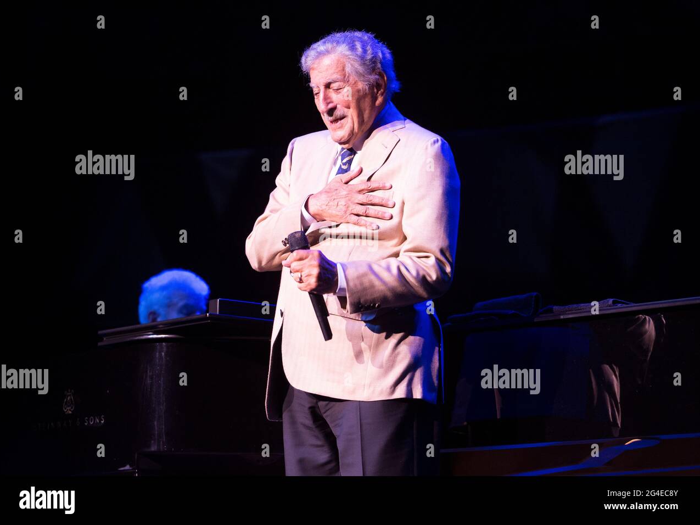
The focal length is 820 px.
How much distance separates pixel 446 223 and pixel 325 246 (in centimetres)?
34

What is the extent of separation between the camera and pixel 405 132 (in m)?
2.25

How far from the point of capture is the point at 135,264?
5822 mm

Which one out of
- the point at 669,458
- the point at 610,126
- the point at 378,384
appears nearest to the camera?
the point at 378,384

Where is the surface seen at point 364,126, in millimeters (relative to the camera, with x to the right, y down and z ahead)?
(41, -373, 2260)

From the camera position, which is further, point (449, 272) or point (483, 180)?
point (483, 180)

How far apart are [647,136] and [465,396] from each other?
9.28ft

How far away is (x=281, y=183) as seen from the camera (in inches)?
96.3

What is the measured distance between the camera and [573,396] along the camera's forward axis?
2.74m

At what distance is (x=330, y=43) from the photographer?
2.23 meters

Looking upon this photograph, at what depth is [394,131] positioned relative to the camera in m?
2.25

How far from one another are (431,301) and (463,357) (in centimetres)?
88

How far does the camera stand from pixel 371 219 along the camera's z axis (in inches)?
84.7

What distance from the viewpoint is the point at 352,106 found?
7.29ft

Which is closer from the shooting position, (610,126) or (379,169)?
(379,169)

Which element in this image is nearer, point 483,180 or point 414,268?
point 414,268

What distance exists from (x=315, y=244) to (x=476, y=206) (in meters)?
3.19

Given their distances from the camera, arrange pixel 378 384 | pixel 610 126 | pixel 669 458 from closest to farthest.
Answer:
pixel 378 384
pixel 669 458
pixel 610 126

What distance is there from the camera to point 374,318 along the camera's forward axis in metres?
2.10

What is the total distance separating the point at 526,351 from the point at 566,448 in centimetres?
40

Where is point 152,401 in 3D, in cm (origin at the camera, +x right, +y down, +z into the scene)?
(-67, 47, 278)

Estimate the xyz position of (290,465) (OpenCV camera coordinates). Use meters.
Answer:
(-0.16, 0.53, 2.15)

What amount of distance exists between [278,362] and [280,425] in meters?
0.73
